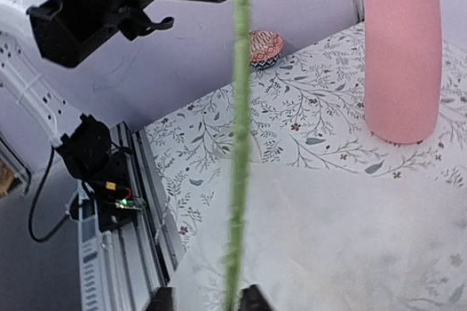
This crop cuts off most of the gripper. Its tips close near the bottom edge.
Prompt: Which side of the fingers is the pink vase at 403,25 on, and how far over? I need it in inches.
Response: right by 9.0 inches

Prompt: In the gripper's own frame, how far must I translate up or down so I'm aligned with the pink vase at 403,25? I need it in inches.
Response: up by 3.6 inches

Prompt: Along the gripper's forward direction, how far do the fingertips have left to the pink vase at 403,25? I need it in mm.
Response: 241 millimeters

